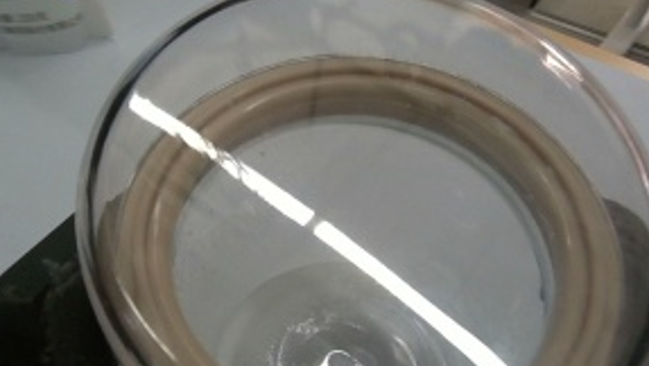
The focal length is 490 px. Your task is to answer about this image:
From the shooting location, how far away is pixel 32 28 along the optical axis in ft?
0.908

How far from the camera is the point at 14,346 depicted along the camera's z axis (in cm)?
6.2

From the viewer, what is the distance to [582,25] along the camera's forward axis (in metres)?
1.532

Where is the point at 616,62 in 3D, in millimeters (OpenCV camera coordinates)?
(184, -76, 317)

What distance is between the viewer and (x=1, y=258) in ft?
0.667

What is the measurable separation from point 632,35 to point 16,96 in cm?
162.8

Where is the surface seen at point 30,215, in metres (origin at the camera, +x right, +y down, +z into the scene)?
(-0.135, 0.015, 0.218)

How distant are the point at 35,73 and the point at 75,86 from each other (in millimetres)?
30

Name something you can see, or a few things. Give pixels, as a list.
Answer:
- jar (371, 233)

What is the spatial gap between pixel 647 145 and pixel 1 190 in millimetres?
325

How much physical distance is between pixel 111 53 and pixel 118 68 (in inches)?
0.69

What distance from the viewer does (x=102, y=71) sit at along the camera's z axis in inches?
11.28

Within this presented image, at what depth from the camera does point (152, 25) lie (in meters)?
0.320

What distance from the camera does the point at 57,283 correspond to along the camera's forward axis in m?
0.066

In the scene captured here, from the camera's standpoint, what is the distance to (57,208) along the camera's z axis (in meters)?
0.222
